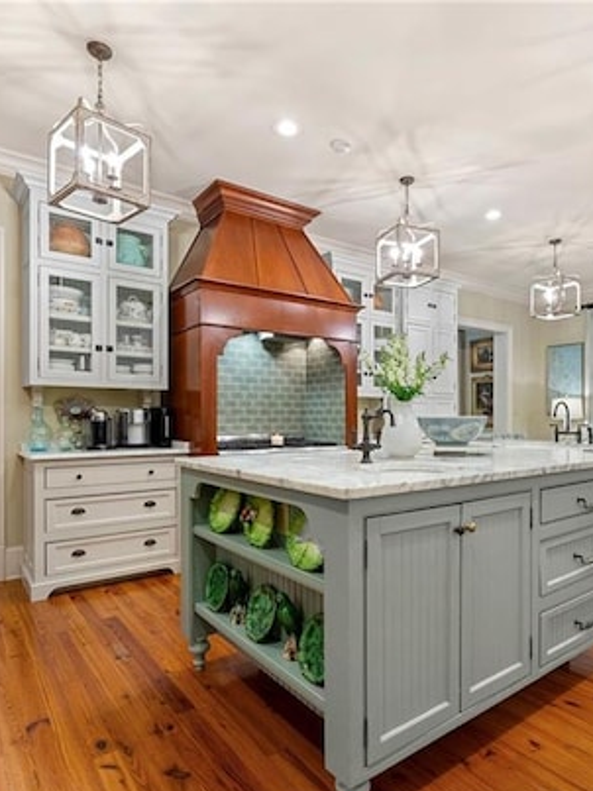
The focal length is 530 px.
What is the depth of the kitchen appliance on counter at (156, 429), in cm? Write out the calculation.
Edges: (158, 406), (160, 447)
Actual size ≈ 31.0 cm
Apparent size = sqrt((160 - 158)^2 + (447 - 406)^2) = 41 px
Depth = focal length * actual size / apparent size = 530 * 31.0 / 41 = 400.7 cm
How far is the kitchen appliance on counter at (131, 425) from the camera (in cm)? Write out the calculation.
Edges: (133, 408), (133, 446)
Actual size ≈ 28.2 cm
Apparent size = 446 - 408 = 38 px
Depth = focal length * actual size / apparent size = 530 * 28.2 / 38 = 393.3 cm
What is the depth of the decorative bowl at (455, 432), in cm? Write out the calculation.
Edges: (418, 423), (486, 422)
Actual size ≈ 30.0 cm
Apparent size = sqrt((486 - 418)^2 + (423 - 422)^2) = 68 px
Depth = focal length * actual size / apparent size = 530 * 30.0 / 68 = 233.8 cm
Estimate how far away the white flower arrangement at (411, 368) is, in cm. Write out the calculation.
Edges: (443, 352), (401, 402)
Actual size ≈ 26.8 cm
Apparent size = sqrt((443 - 401)^2 + (402 - 352)^2) = 65 px
Depth = focal length * actual size / apparent size = 530 * 26.8 / 65 = 218.5 cm
